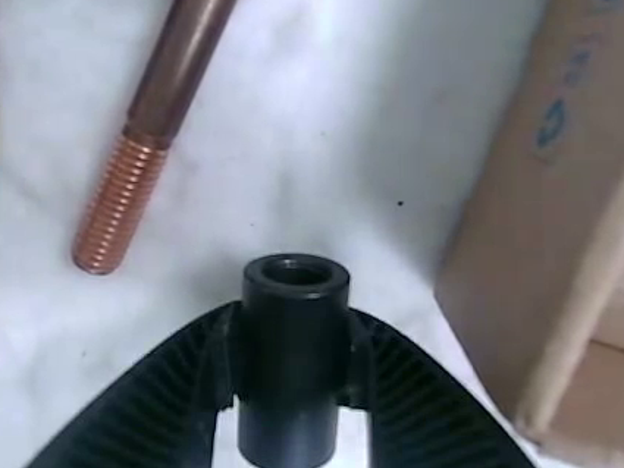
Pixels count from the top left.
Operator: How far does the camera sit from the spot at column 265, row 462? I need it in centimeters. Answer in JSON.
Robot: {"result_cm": 12.3}
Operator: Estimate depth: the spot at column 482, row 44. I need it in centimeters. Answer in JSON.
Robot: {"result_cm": 12.4}
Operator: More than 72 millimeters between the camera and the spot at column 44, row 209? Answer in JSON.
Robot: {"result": true}
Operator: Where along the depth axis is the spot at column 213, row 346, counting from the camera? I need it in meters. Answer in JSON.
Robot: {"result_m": 0.113}
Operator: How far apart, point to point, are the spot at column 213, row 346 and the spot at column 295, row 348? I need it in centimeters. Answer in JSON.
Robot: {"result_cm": 1.4}
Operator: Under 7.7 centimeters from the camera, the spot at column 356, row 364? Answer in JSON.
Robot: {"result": false}
